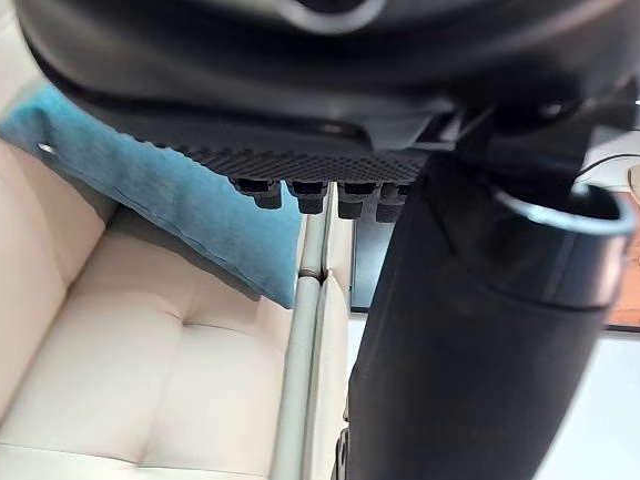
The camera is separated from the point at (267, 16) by 42mm.
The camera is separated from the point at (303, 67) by 47mm.
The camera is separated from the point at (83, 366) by 389mm.
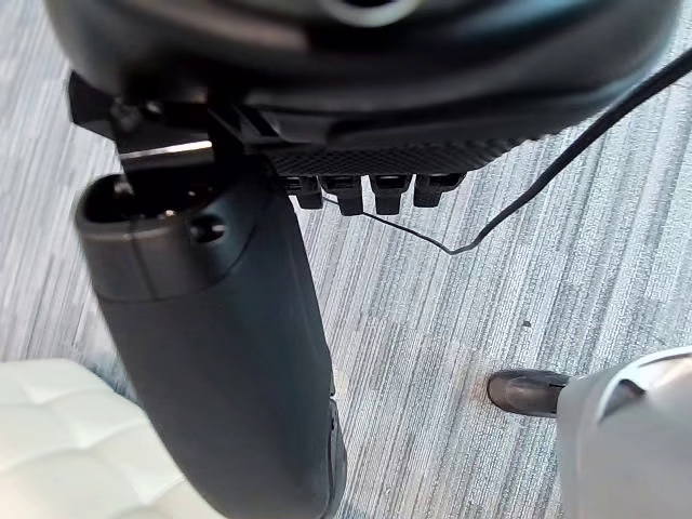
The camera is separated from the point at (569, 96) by 46mm.
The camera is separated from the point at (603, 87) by 45mm.
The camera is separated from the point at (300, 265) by 75mm.
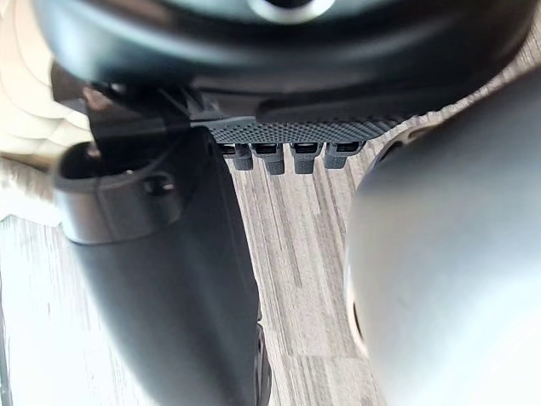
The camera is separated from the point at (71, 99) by 48mm.
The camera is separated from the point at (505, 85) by 65mm.
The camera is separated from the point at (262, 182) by 729mm.
